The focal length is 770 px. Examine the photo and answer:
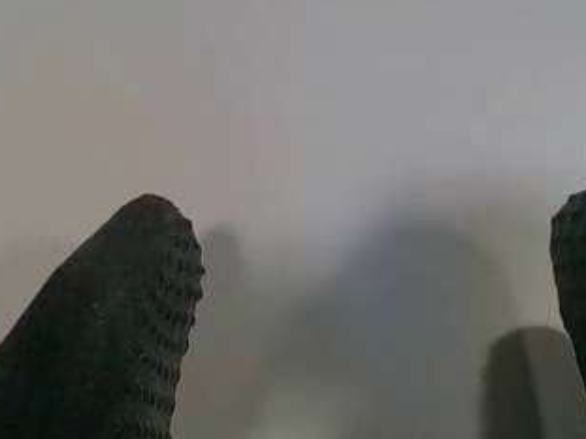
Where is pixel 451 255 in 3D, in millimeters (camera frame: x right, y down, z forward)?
(24, 6, 118)

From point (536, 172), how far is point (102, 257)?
0.244ft

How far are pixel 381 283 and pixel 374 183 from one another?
1.9 cm

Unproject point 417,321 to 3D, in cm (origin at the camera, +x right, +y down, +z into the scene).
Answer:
(1.8, 1.5, 11.3)

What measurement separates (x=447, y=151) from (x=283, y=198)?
0.095ft

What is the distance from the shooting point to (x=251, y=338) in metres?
0.113

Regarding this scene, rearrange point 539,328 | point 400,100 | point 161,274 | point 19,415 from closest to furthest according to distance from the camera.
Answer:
point 19,415 < point 161,274 < point 539,328 < point 400,100

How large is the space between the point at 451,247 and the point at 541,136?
2.7 cm

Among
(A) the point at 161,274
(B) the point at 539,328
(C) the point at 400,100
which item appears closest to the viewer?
(A) the point at 161,274

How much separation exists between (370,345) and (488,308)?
0.73 inches

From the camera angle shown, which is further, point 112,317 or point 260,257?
point 260,257

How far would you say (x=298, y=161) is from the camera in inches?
5.14

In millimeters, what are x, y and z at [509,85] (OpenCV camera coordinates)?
(39, -24, 134)

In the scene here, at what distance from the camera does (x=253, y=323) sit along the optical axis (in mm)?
114

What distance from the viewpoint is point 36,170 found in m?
0.133

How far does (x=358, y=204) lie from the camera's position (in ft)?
0.410

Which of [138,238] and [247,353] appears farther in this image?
[247,353]

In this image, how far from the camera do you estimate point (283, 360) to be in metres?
0.111

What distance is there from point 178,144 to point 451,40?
0.054 metres

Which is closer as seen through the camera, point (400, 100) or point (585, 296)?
point (585, 296)

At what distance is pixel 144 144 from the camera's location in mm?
134

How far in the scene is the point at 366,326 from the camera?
0.371 feet

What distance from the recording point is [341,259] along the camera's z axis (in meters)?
0.120
